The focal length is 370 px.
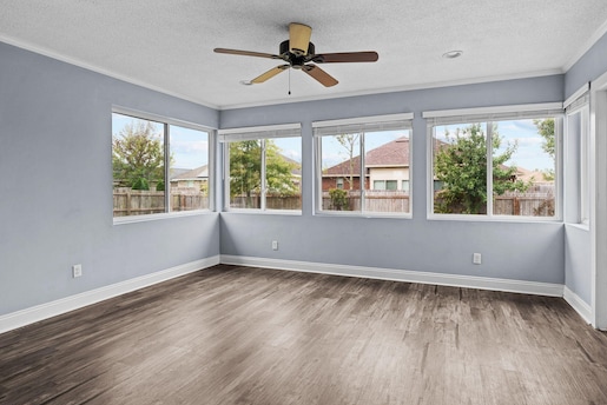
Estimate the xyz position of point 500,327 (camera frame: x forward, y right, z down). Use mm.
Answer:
(3194, 1719, 1090)

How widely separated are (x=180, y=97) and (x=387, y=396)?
4.51 meters

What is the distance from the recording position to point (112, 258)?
4268 millimetres

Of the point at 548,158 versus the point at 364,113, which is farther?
the point at 364,113

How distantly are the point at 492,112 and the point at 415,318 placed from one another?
2537mm

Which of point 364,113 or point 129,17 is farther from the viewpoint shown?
point 364,113

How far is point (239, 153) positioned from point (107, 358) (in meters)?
3.68

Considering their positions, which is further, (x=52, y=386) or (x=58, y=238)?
(x=58, y=238)

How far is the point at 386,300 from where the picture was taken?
13.1 feet

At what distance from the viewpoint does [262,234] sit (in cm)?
565

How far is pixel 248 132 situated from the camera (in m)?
5.71

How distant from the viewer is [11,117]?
3290 millimetres

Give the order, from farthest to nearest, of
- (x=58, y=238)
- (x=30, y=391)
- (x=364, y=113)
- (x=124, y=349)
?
(x=364, y=113), (x=58, y=238), (x=124, y=349), (x=30, y=391)

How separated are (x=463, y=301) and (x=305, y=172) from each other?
267 cm

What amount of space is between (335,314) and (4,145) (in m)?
3.29

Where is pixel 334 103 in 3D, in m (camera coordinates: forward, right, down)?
(5.09, 0.44, -1.40)

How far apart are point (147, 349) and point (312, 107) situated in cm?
363

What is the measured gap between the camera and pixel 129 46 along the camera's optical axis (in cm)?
340

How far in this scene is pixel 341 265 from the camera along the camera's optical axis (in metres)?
5.12

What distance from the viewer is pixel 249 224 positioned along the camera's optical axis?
226 inches

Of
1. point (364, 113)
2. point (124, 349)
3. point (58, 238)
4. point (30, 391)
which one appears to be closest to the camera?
point (30, 391)

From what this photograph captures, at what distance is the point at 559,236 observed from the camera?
3975 millimetres

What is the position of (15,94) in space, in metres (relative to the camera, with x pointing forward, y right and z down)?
(3.32, -2.52, -0.95)
